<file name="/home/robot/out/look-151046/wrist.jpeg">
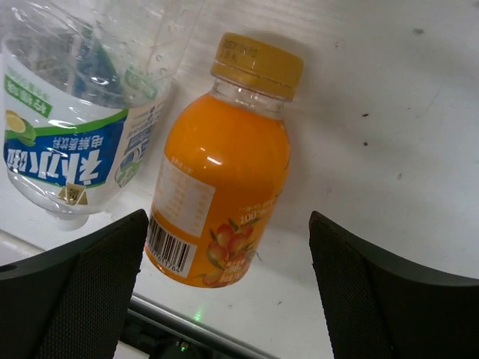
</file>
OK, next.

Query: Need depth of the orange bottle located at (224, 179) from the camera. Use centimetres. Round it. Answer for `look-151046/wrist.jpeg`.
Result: about 12 cm
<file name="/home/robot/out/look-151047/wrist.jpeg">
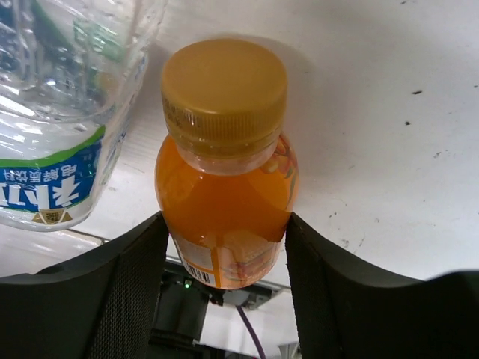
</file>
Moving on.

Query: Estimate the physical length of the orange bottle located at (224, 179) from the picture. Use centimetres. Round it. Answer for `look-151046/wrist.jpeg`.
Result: about 11 cm
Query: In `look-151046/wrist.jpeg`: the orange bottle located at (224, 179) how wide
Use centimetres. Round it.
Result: about 6 cm
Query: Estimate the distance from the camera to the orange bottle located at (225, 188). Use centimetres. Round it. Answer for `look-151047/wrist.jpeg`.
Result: about 11 cm
